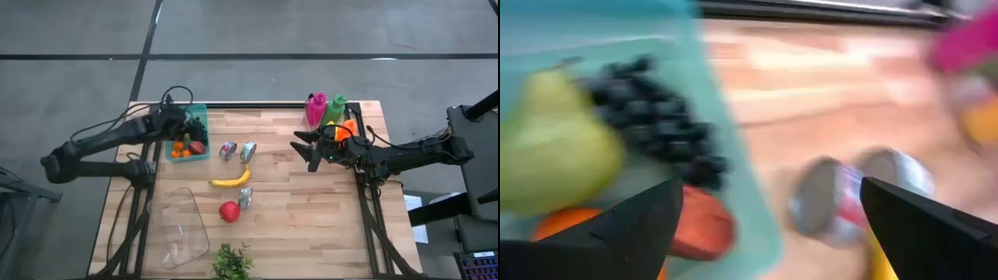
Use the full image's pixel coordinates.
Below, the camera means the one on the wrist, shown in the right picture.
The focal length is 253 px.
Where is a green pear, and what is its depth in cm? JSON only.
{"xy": [550, 148], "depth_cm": 16.1}
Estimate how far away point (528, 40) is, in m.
0.229
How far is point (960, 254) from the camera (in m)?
0.063
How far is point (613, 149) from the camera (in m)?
0.195
